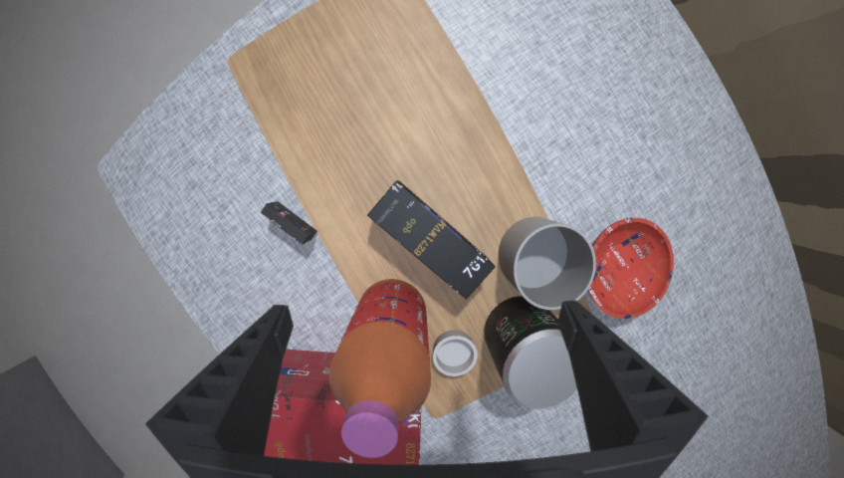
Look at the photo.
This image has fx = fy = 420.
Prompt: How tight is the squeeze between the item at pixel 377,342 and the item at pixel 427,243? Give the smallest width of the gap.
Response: ~0.033 m

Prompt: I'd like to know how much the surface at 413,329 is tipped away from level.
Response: ~90 deg

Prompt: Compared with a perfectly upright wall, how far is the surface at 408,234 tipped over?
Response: ~90 deg

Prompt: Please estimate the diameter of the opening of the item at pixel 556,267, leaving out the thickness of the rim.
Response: ~0.071 m

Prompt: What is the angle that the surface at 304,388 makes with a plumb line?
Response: ~0 deg

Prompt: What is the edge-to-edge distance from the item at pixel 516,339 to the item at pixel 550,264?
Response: ~0.006 m

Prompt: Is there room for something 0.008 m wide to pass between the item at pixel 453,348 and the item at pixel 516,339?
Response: yes

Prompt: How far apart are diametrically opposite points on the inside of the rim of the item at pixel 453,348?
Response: ~0.038 m

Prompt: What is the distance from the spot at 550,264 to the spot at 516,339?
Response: ~0.118 m

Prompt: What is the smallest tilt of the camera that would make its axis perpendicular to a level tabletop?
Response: ~8 deg

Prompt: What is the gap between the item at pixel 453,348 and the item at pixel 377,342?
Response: ~0.018 m

